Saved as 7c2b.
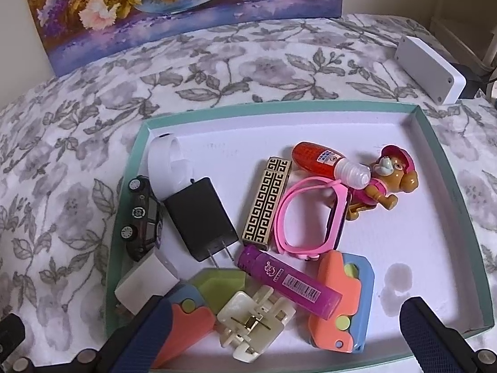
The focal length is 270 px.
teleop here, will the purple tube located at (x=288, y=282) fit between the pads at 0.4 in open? No
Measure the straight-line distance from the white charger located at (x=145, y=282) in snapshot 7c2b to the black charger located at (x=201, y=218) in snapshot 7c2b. Roughly 2.5 in.
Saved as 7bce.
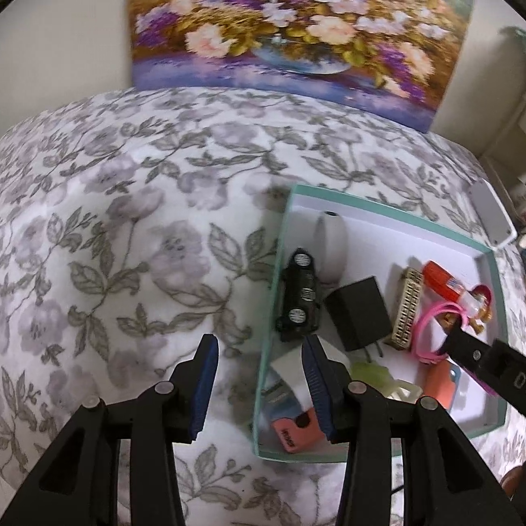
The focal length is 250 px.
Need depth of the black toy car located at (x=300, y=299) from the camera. Its depth is about 6.9 in.
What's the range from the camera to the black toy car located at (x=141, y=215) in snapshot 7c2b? 7.7 in, roughly.
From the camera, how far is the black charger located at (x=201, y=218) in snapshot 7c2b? I'd estimate 7.7 in.
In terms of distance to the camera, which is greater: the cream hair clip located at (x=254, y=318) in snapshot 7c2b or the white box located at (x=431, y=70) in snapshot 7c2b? The white box.
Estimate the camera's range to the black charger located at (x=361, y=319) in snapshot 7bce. Around 6.9 in.
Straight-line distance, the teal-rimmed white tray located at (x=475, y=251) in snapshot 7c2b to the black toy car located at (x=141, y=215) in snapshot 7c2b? It comes to 10.7 in.
